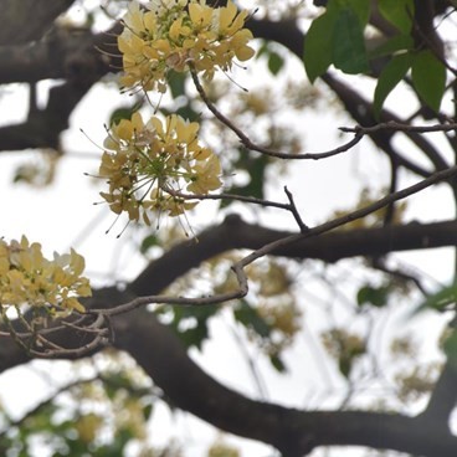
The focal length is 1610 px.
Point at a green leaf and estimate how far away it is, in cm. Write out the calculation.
Position in the image: (319, 45)
Edge pixels: (311, 81), (328, 9)
Span in pixels = √((328 − 311)² + (81 − 9)²) = 74 px
Physical span ≈ 8.5 cm
Depth = focal length × physical span / span in pixels = 1610 × 8.5 / 74 = 184.9 cm
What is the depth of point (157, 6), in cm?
166.6
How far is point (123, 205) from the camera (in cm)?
169.5
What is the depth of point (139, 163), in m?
1.676
